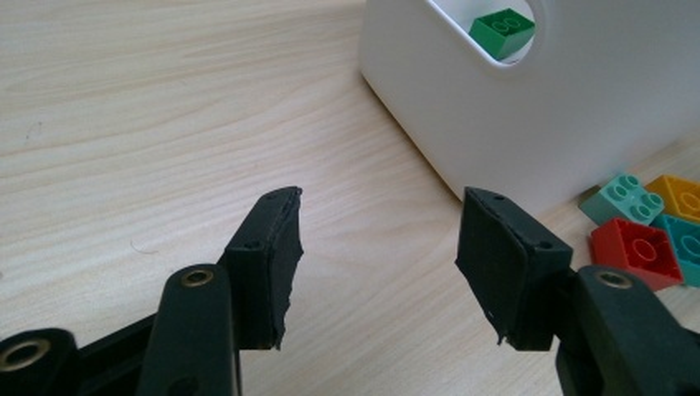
Of the surface at (352, 372) and the surface at (236, 177), the one farther from the camera is the surface at (236, 177).
Of the surface at (517, 96) and the surface at (428, 117), the one farther from the camera is the surface at (428, 117).
Of the bin at (497, 124) and the surface at (524, 294), the one farther from the camera is the bin at (497, 124).
Of the surface at (345, 279) and the surface at (184, 94), the one farther from the camera is the surface at (184, 94).
